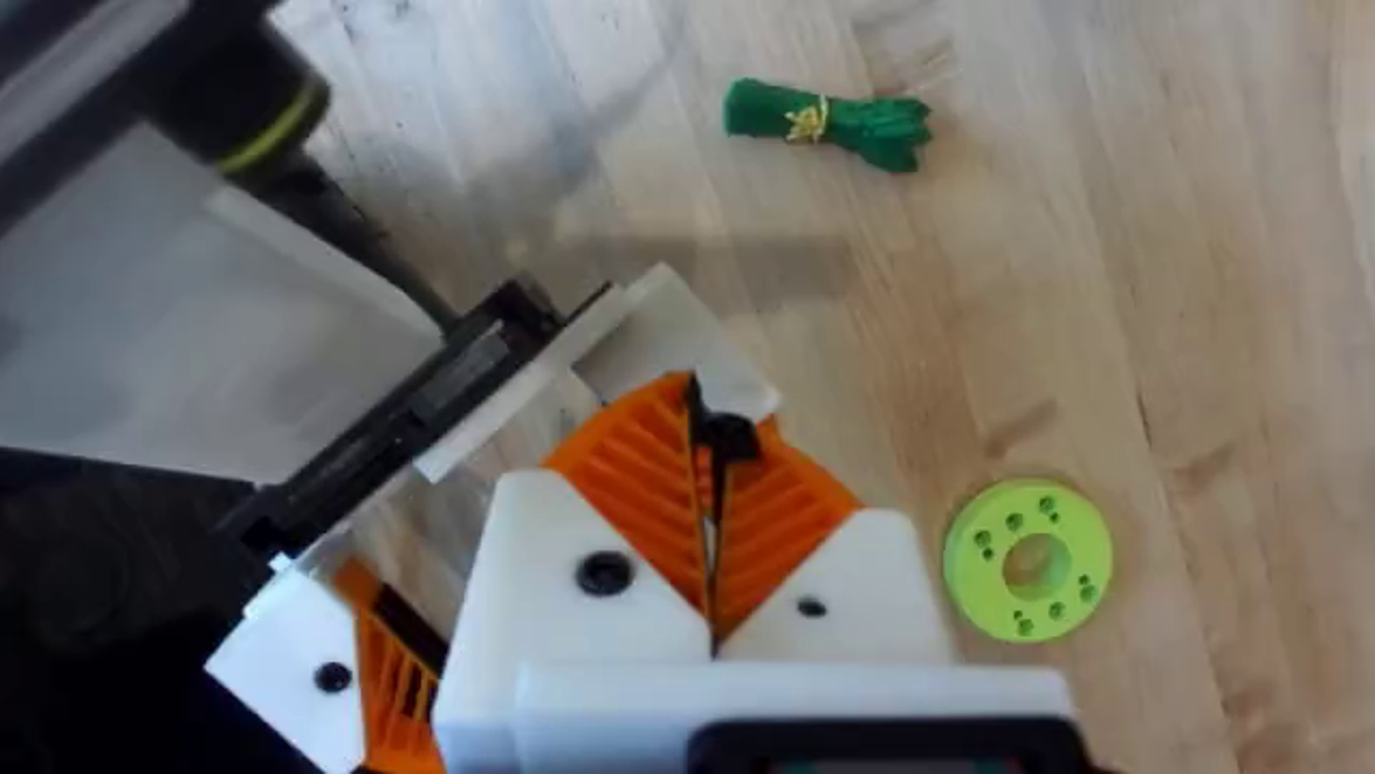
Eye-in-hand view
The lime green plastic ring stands 2.0cm high.
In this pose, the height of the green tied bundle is 3.1cm.
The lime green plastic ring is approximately 8.9cm in width.
